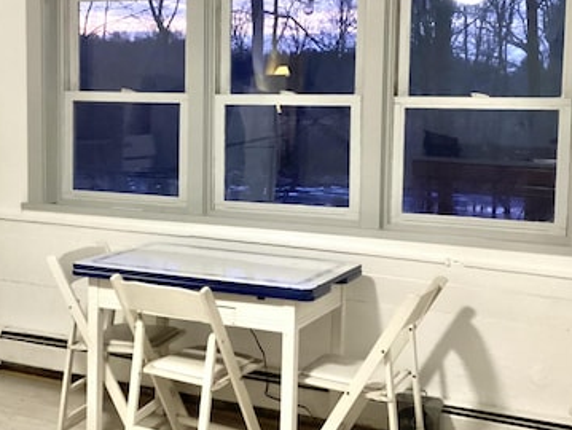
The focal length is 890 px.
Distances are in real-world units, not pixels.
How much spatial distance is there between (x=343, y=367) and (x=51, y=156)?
203 centimetres

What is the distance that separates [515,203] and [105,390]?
6.76 feet

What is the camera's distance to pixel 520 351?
3.65 m

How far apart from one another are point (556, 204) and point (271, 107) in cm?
136

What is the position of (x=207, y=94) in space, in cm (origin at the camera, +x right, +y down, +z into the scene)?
(-38, -58, 426)

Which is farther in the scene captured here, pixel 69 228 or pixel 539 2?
pixel 69 228

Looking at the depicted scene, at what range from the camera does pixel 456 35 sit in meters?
3.87

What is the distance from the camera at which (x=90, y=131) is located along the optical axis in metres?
4.65

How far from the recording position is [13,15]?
449cm

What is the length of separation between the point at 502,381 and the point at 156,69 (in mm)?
2215

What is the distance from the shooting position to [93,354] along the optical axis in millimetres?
3640

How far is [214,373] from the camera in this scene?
330cm

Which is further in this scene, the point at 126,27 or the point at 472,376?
the point at 126,27

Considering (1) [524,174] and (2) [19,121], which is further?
(2) [19,121]

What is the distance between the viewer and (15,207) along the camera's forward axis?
182 inches

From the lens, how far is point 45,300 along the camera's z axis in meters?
4.56

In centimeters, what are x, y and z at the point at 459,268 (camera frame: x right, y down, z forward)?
(72, 22, 372)

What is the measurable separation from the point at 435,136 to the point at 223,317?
1.29 m

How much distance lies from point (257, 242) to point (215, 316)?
942 millimetres

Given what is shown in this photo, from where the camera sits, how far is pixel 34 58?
4.46 metres

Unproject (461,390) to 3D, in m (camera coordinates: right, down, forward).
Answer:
(0.73, 0.73, 3.76)
